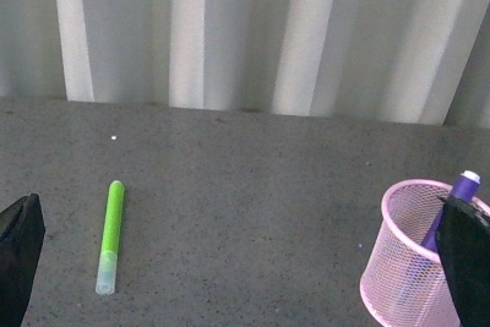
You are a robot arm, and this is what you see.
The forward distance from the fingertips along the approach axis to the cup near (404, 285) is 17 cm.
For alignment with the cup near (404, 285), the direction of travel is right.
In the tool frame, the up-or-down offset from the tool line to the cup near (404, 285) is 22 cm down.
